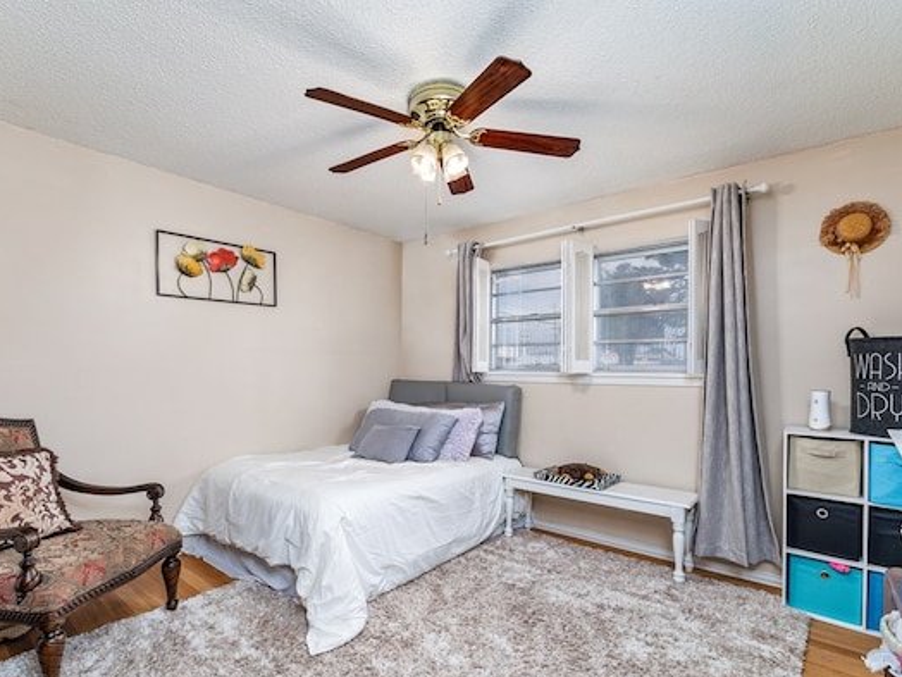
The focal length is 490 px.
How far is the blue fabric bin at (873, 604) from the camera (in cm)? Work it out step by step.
Endpoints: (876, 571), (873, 631)
Real size ~ 28.3 cm
Apparent size = sqrt((876 - 873)**2 + (631 - 571)**2) = 60 px
Distance from the camera = focal length * real size / apparent size = 490 * 28.3 / 60 = 231.1 cm
